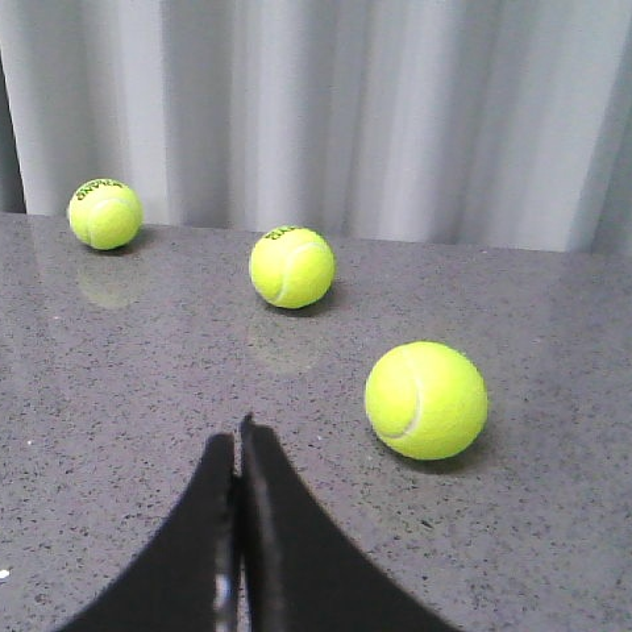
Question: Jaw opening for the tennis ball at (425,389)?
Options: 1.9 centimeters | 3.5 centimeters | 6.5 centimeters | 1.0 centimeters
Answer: 6.5 centimeters

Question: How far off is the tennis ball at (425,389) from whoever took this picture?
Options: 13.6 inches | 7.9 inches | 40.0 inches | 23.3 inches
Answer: 13.6 inches

